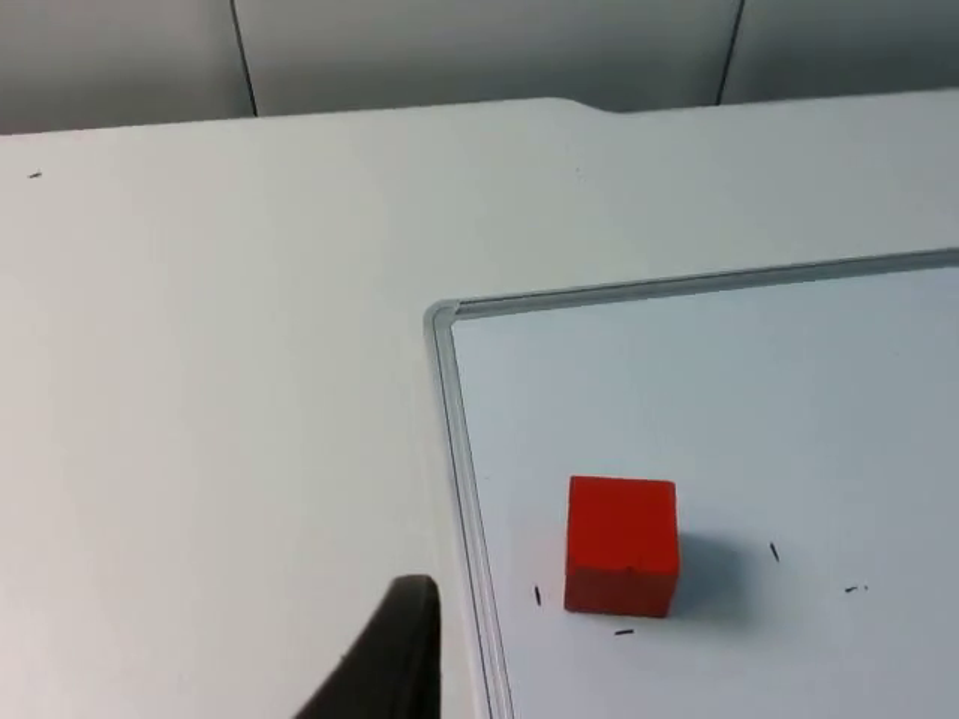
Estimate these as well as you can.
1. Is the strip of image to the left of the whiteboard at (x=794, y=405) narrower than the strip to its right?
No
2. Nudging the whiteboard at (x=794, y=405) so it sits nearer the image's vertical centre line means moving it which way, right or left?
Left
